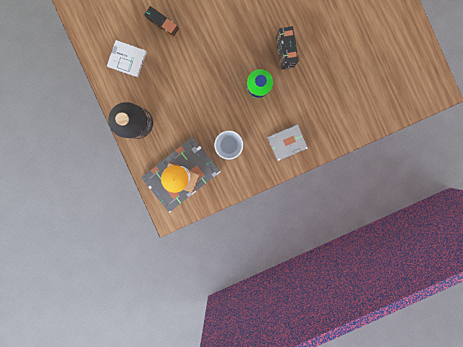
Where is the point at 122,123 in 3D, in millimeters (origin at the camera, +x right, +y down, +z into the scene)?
(-257, -119, 1893)

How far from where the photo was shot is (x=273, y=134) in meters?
2.176

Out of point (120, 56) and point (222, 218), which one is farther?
point (222, 218)

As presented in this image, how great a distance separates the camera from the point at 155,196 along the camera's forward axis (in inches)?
87.01

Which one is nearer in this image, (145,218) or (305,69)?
(305,69)

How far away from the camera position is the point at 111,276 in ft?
9.343

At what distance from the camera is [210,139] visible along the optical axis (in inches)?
86.80

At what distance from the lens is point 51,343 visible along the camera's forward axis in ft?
9.370

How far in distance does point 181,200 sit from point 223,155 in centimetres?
17.1

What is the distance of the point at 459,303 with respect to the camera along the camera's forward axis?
2.851 metres

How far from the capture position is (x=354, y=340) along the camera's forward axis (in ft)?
9.368

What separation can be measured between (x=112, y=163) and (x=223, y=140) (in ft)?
2.463

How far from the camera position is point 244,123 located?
2.203m

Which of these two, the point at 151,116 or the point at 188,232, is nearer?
the point at 151,116

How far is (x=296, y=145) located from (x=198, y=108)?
28.7cm

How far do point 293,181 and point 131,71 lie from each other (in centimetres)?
88.2

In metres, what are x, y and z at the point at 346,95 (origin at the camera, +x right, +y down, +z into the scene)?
(0.317, -0.216, 2.201)
